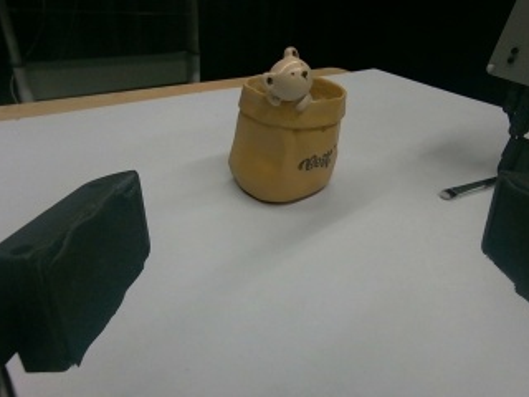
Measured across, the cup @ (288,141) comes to 7.3 centimetres.
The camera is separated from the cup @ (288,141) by 24.3 centimetres.
